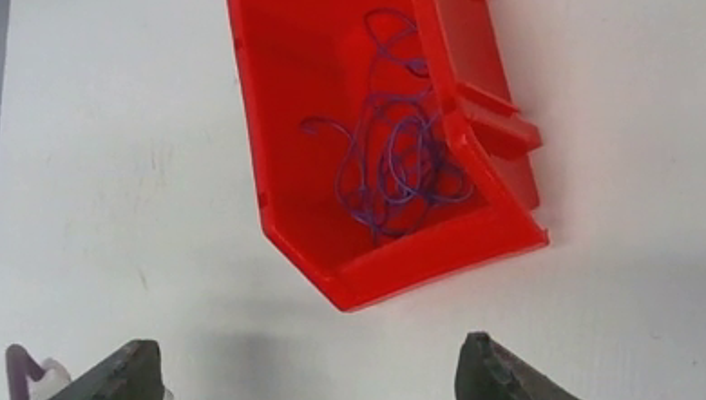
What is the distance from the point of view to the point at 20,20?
76.1 centimetres

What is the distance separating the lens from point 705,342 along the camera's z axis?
1.063ft

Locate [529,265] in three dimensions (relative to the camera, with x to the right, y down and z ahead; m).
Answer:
(0.084, 0.032, 0.379)

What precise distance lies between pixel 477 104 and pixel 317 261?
11.3 centimetres

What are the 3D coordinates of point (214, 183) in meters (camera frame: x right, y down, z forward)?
(-0.096, -0.011, 0.537)

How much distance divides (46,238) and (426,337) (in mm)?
408

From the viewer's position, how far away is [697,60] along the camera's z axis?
34.5cm

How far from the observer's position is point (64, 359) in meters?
0.632

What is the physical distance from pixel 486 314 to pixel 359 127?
0.132 m

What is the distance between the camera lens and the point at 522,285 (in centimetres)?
38.0

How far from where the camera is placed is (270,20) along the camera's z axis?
434 mm

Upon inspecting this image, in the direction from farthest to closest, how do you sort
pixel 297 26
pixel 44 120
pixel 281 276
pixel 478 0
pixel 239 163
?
pixel 44 120
pixel 239 163
pixel 281 276
pixel 297 26
pixel 478 0

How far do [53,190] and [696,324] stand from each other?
0.541m

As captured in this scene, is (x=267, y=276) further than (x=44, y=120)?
No

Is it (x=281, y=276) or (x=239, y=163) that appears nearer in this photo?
(x=281, y=276)

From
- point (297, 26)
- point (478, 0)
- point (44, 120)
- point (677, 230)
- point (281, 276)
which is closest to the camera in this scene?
point (677, 230)

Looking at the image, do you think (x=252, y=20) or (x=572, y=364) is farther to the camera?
(x=252, y=20)

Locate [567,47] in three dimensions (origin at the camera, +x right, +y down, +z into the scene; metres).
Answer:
(0.102, -0.072, 0.384)

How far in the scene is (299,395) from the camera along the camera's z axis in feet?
1.513

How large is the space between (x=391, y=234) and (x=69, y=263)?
0.348m

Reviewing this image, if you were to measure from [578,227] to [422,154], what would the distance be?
0.094m

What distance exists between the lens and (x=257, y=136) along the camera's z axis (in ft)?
1.306

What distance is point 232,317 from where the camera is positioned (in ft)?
1.666
